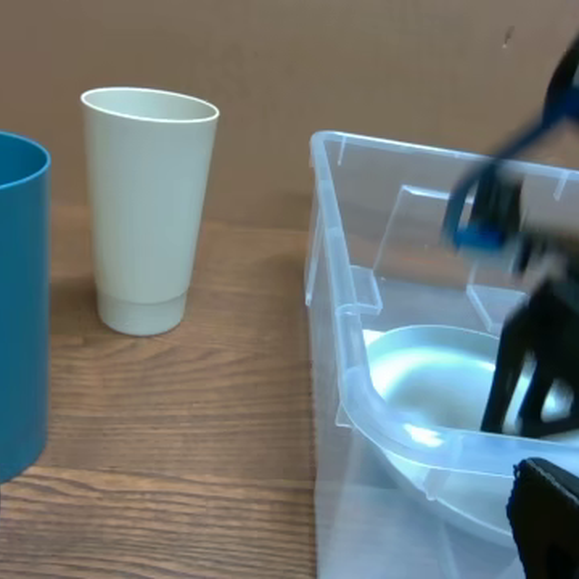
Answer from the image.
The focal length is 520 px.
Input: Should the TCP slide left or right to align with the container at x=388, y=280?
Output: right
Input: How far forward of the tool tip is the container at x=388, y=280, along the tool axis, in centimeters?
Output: 40.5
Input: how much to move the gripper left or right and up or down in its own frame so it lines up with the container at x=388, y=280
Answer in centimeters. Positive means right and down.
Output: (12.9, 14.9)
